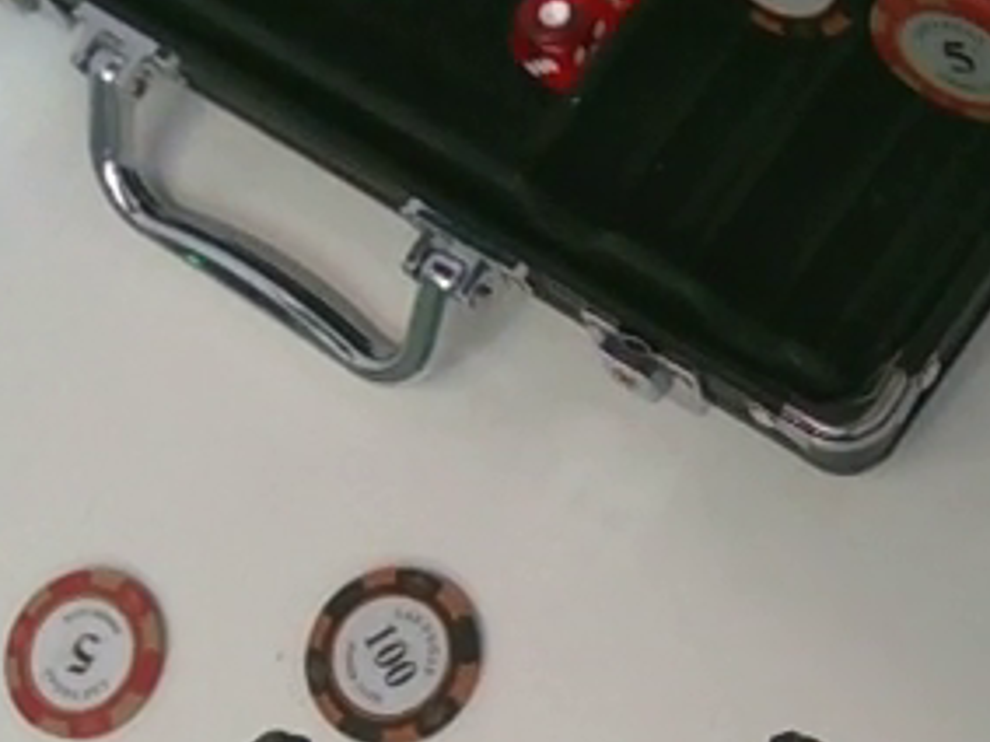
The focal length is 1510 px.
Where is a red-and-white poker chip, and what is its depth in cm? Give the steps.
Pixel: (82, 635)
Endpoints: (85, 568), (85, 736)
Size in the image = 736 - 568 = 168 px
True size ≈ 4.0 cm
Depth = focal length · true size / size in the image = 1510 · 4.0 / 168 = 36.0 cm
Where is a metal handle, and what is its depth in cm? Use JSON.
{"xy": [124, 64], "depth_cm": 35.2}
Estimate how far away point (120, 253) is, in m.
0.377
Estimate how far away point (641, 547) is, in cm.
32.7
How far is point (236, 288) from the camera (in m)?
0.358
